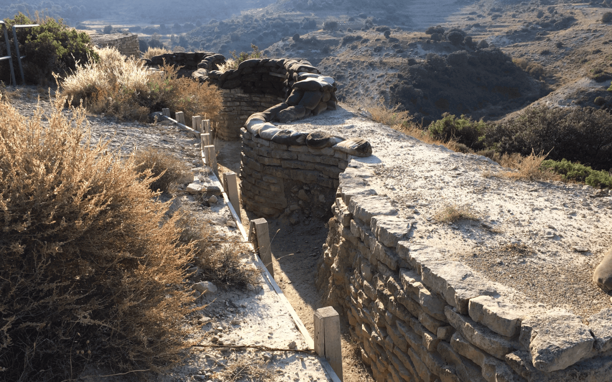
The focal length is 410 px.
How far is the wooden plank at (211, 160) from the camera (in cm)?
562.7
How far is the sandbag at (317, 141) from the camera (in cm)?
587.9
